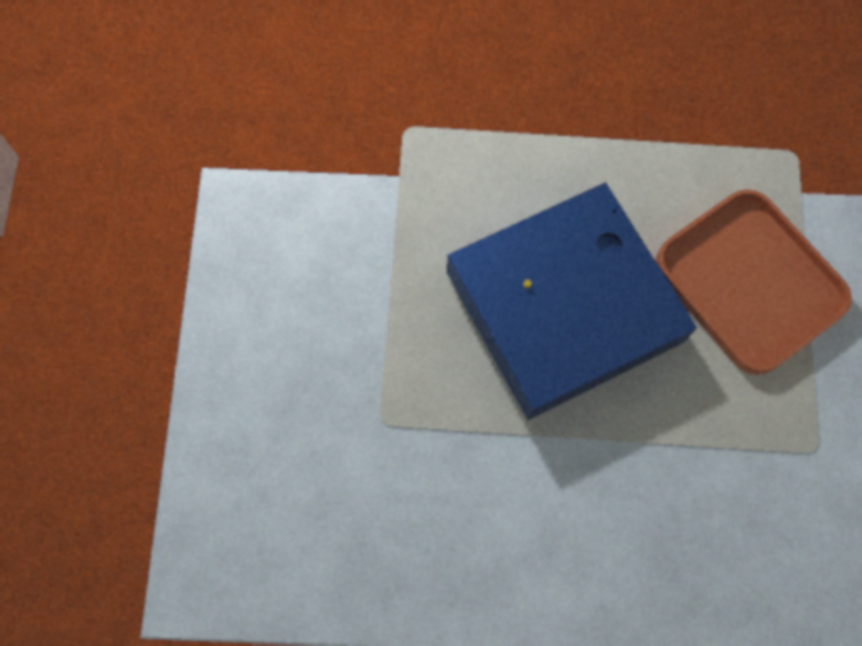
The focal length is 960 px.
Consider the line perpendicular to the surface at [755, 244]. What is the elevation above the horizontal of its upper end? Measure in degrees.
90 deg.
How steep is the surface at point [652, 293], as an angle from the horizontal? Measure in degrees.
0 deg.
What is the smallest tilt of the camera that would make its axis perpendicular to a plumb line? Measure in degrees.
71 deg.
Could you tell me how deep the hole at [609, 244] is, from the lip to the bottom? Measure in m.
0.01 m.
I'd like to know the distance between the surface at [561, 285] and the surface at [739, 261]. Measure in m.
0.23 m.
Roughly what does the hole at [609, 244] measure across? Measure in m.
0.03 m.
